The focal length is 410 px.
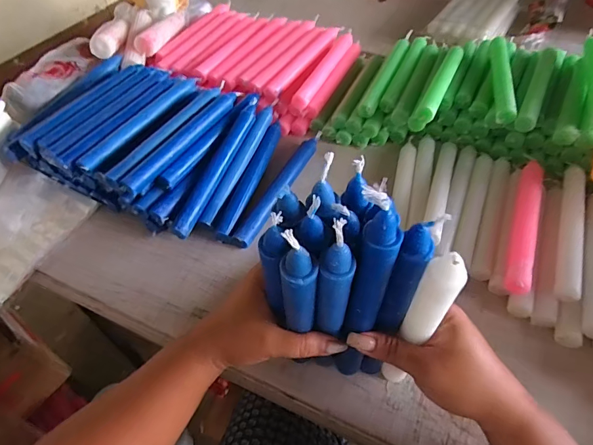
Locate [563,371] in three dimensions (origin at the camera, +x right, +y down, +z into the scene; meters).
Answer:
(0.252, 0.141, 0.385)

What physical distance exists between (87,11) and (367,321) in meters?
2.244

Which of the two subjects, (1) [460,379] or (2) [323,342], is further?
(2) [323,342]

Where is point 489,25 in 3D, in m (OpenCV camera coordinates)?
(0.351, -0.359, 0.740)

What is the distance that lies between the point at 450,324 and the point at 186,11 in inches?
28.66

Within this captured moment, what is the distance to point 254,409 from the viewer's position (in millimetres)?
540

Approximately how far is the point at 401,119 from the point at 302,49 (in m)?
0.224

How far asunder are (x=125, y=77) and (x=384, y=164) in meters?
0.393

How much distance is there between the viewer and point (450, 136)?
0.576m

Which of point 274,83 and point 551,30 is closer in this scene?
point 274,83

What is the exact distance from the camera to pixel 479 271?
43.3 cm

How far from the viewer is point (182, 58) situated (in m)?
0.653

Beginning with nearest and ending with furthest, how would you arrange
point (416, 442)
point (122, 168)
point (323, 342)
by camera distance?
point (323, 342), point (416, 442), point (122, 168)

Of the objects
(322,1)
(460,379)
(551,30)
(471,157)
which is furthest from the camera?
(322,1)

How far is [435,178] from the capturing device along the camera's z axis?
1.709 ft

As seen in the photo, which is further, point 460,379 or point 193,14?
point 193,14

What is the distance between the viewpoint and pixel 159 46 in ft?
2.155

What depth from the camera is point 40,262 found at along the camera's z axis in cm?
47.6

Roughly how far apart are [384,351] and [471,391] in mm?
62

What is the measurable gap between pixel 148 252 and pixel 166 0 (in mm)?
517

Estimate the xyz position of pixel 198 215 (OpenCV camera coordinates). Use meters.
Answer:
(-0.116, -0.008, 0.480)

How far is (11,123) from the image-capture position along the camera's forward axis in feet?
1.831

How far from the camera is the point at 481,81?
59.3 cm
